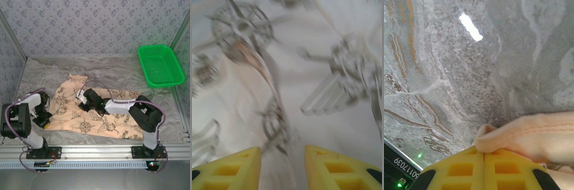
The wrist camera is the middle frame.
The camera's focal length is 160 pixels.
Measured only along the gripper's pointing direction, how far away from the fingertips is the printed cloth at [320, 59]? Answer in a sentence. The forward offset of the printed cloth at [320, 59] from the gripper's fingertips along the gripper's pointing direction is 4.4 in.
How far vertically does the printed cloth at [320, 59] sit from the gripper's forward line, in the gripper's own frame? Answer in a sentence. The up/down move of the end effector in its own frame that lines it up with the printed cloth at [320, 59] is 1.3 in up.
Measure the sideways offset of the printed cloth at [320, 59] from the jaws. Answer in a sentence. To be in line with the printed cloth at [320, 59], the fingertips should slide 1.8 in to the right.
